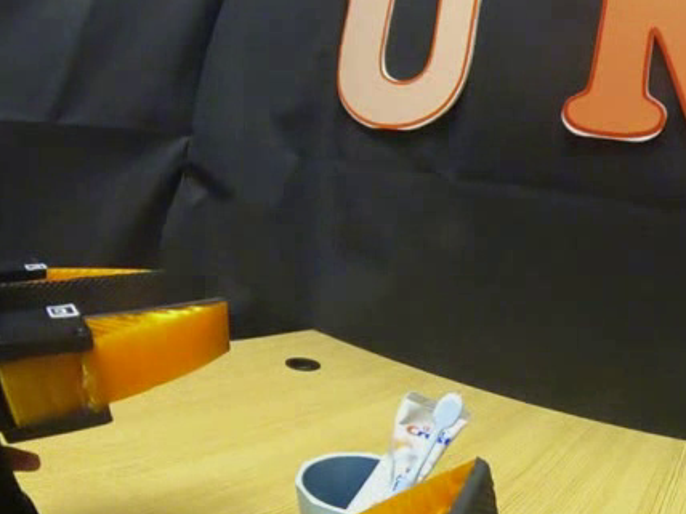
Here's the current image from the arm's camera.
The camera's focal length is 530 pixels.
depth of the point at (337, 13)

0.806 m

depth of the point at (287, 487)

0.440 m

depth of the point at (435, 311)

0.746 m

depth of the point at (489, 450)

0.520 m

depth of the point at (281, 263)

0.871 m

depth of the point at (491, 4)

0.587 m

